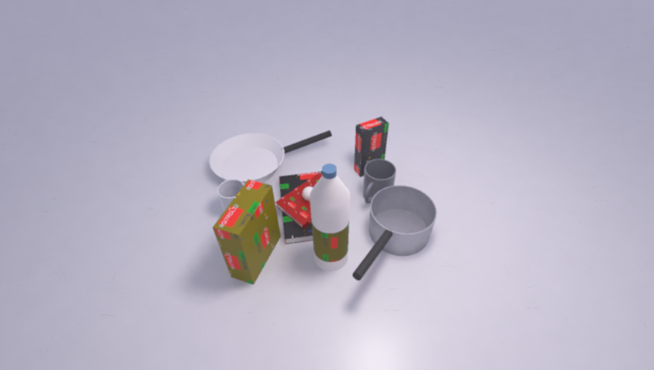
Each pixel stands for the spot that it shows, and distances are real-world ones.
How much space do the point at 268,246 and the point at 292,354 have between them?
0.269 m

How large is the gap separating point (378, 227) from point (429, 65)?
1.070m

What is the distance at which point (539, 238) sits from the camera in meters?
1.001

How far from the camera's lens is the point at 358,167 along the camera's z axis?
46.10 inches

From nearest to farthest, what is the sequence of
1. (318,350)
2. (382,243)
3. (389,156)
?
(318,350) → (382,243) → (389,156)

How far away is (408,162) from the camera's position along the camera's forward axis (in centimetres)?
123.1

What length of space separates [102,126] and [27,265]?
61.8cm

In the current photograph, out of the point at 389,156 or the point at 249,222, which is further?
the point at 389,156

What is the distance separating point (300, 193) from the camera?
1.085 meters

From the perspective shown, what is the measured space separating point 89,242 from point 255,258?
1.634 ft

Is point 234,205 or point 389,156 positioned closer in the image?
point 234,205

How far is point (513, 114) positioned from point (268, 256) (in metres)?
1.075

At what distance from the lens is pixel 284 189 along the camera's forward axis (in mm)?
1120

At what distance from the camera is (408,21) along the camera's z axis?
81.80 inches

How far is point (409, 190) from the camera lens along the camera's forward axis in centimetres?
102.1

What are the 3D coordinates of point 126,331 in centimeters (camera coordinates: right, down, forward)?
(-45.4, 33.1, 84.0)

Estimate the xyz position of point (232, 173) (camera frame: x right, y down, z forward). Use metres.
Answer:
(-0.306, -0.036, 1.201)

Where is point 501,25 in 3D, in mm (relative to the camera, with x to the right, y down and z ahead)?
(945, -861, 2008)

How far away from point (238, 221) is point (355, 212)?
15.36 inches

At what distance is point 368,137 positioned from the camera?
108.3 cm

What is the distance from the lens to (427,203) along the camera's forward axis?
1000mm

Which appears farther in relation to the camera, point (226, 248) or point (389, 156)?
point (389, 156)

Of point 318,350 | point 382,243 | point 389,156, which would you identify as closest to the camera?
point 318,350
